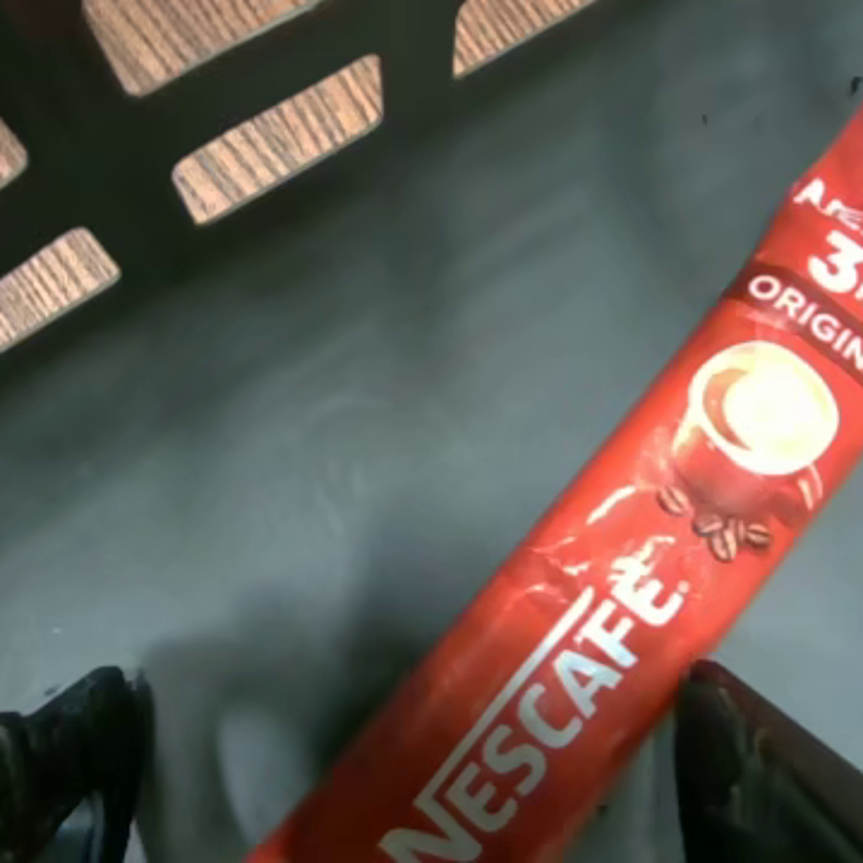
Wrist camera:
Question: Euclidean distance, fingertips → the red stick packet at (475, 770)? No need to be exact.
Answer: Approximately 1 cm.

